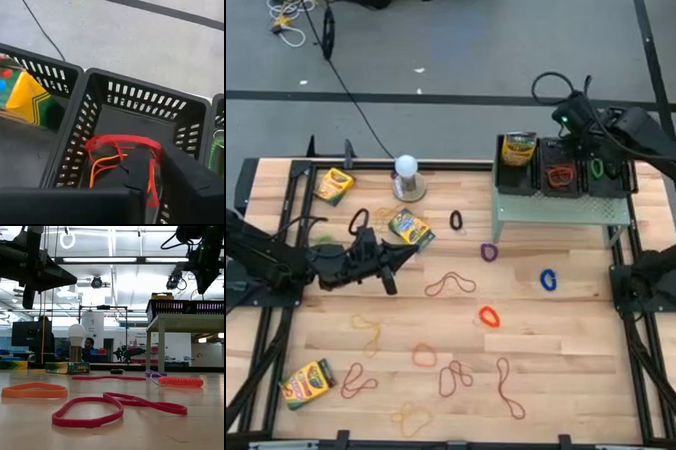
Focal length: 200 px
Query: How far does the crayon box at pixel (3, 87) lie from the point of view of this shot? Report lengths in centimetres.
Result: 11.3 centimetres
Query: Does the crayon box at pixel (3, 87) appear on the left or right relative to the tool tip?
Result: left
Query: In the tool frame, what's the up-or-down component of the offset to the crayon box at pixel (3, 87) from the tool axis? Report lengths in centimetres.
Result: up 3.0 centimetres
